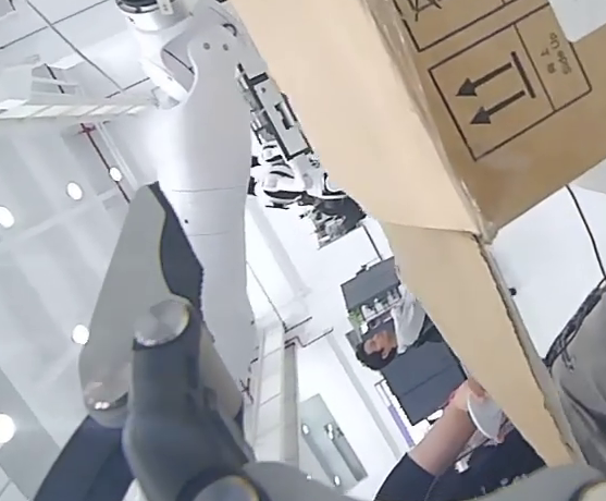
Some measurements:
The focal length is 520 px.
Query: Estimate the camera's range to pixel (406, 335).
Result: About 307.6 cm.
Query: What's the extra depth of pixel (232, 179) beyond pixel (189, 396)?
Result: About 44.4 cm.
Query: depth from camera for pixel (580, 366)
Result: About 88.8 cm.
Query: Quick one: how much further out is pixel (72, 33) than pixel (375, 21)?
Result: About 567.8 cm.
